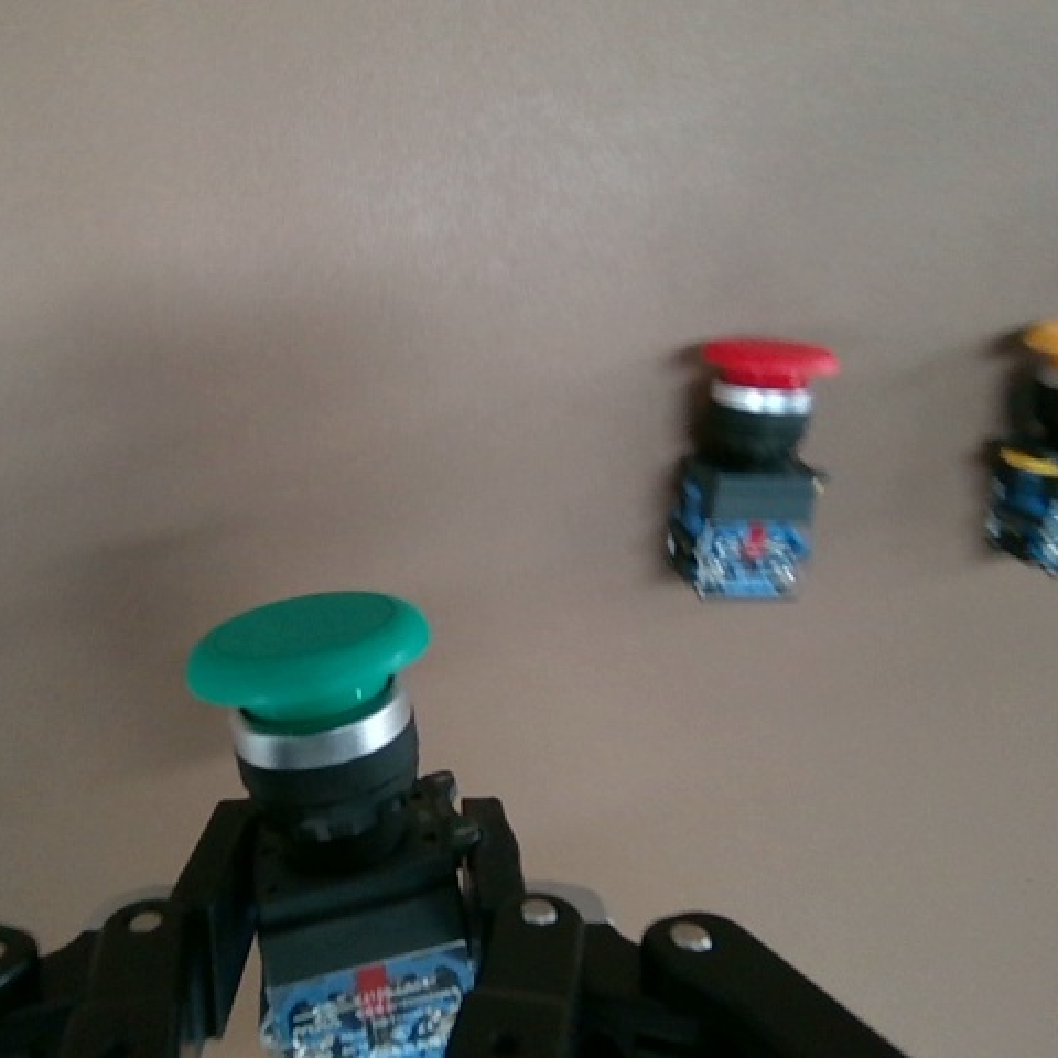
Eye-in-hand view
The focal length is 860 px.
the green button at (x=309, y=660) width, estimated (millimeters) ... 36
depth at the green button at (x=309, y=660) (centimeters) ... 12.7
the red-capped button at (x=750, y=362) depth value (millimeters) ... 240
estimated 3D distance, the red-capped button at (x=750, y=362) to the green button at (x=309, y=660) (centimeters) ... 17.2
